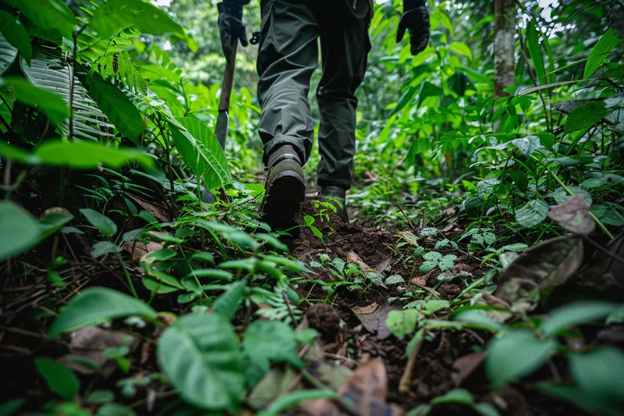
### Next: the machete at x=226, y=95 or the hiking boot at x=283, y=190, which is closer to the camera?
The hiking boot.

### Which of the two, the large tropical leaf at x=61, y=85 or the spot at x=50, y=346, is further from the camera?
The large tropical leaf at x=61, y=85.

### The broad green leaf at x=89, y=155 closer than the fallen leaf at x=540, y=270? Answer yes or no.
Yes.

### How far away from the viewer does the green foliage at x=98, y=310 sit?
54.2 centimetres.

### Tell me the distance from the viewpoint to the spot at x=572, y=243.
74.1 centimetres.

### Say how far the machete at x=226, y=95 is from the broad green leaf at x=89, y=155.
129.9 centimetres.

